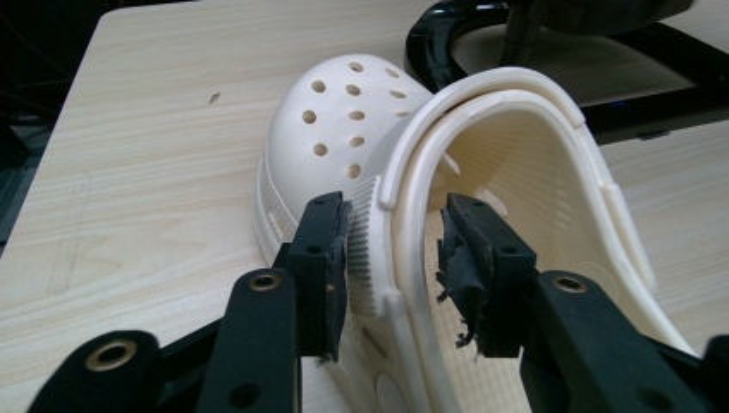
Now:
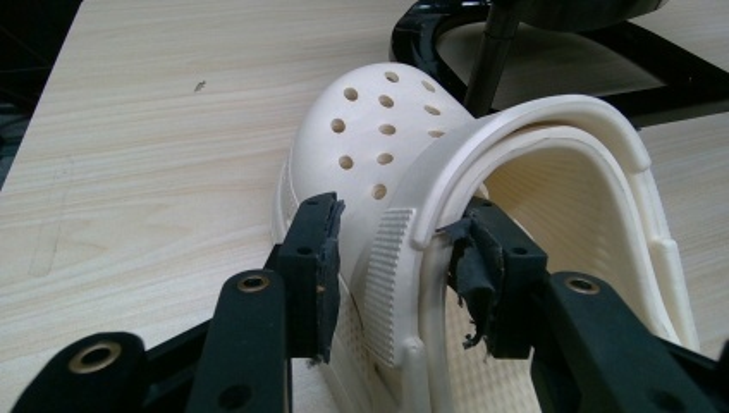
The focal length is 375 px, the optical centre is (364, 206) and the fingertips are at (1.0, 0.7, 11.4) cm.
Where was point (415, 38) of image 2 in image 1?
[429, 44]
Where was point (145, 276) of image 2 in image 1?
[160, 293]
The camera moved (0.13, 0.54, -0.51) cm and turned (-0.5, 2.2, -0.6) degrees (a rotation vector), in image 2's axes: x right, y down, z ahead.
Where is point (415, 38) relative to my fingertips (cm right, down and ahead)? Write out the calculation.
In image 1: (429, 44)
Lens distortion: small
Without the rotation = (429, 44) rotated by (0.5, -2.2, 0.6) degrees = (416, 42)
Shift in y = 42 − 38 = 4 px, too small to triangulate
Estimated depth ≈ 32.5 cm
Right of the camera = (x − centre x) × depth ÷ focal length = (415 − 364) × 32.5 ÷ 375 = 4.4 cm
Down from the camera = (y − centre y) × depth ÷ focal length = (38 − 206) × 32.5 ÷ 375 = -14.6 cm
From the fingertips = (right, down, depth) − fingertips = (4.4, -14.6, 32.5) − (1.0, 0.7, 11.4) = (3.4, -15.3, 21.1) cm
If I closed now, would that point be between the fingertips? no
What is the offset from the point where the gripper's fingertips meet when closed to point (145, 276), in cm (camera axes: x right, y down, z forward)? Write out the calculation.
In image 1: (160, 293)
Lens distortion: small
Without the rotation = (160, 293) rotated by (0.5, -2.2, 0.6) degrees = (140, 289)
Shift in y = 289 − 276 = 13 px
Pixels from centre = 289 − 206 = 83 px
Depth = (focal length × move down − pixels from centre × move ahead) ÷ shift = (375 × 0.54 − 83 × (-0.51)) ÷ 13 = (202.5 − (-42.33)) ÷ 13 = 244.83 ÷ 13 = 18.8 cm
Right of the camera = (x − centre x) × depth ÷ focal length = (145 − 364) × 18.8 ÷ 375 = -11.0 cm
Down from the camera = (y − centre y) × depth ÷ focal length = (276 − 206) × 18.8 ÷ 375 = 3.5 cm
From the fingertips = (right, down, depth) − fingertips = (-11.0, 3.5, 18.8) − (1.0, 0.7, 11.4) = (-12.0, 2.8, 7.4) cm
If I closed now, would that point be between the fingertips? no
